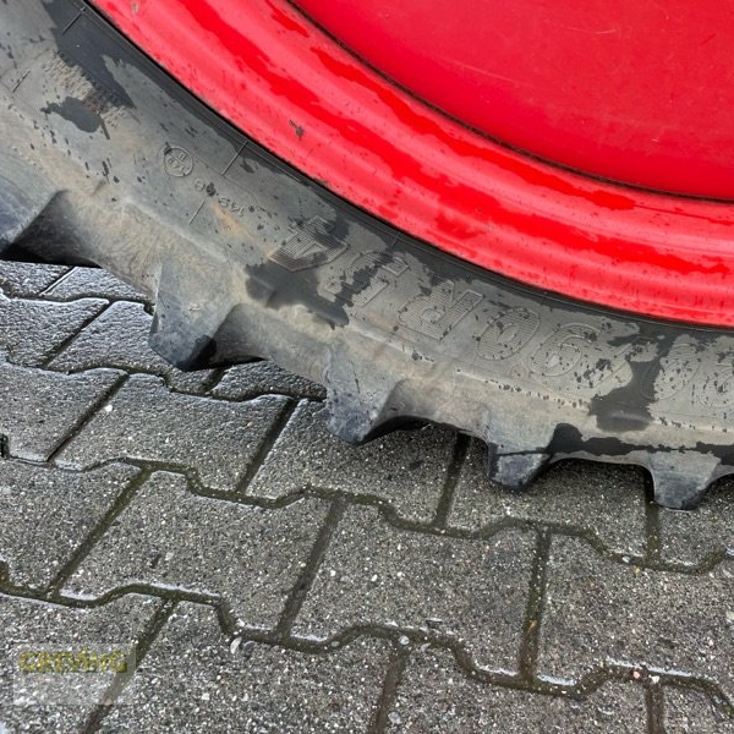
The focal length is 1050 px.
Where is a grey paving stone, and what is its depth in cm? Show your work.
Pixel: (204, 548)
Edges: (94, 548), (307, 551)
Apparent size = √((307 - 94)² + (551 - 548)²) = 213 px
Real size ≈ 19.0 cm
Distance = focal length × real size / apparent size = 1050 × 19.0 / 213 = 93.7 cm
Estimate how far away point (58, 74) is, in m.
0.835
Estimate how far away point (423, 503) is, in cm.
100.5
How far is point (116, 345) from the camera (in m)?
1.202
